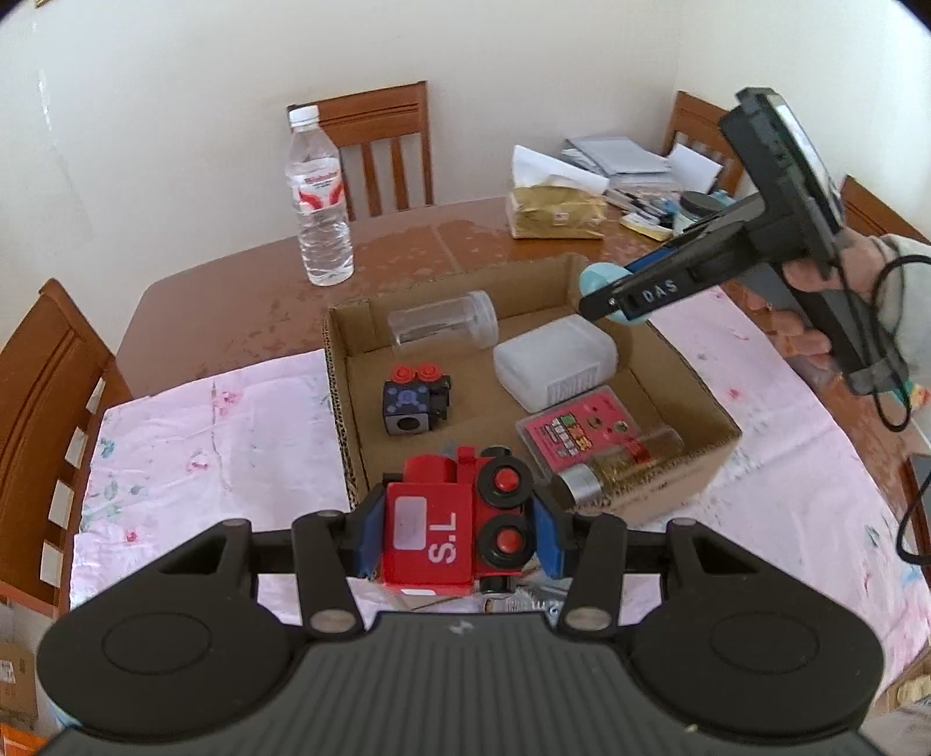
**Which is it in the photo: is the open cardboard box at [344, 419] up or down from the red toy train?**
Up

**Getting the red toy train to the pink floral cloth at [204, 437] means moving it which way on screen, right or left?**
Left

**Is the pink floral cloth at [204, 437] closer to the camera than the red toy train? Answer closer if so, farther if not.**
Farther

**If you use the white plastic box at [556, 364] as a reference, is the open cardboard box at [344, 419] on the left or the right in the photo?**
Left

**in this photo, which way does the glitter tube have to slide to end up at the red toy train: right or left?**
Left

**Which direction, right or left, would a robot push the blue-black toy block at [414, 402] to get it to the pink floral cloth at [204, 437]?**
Left

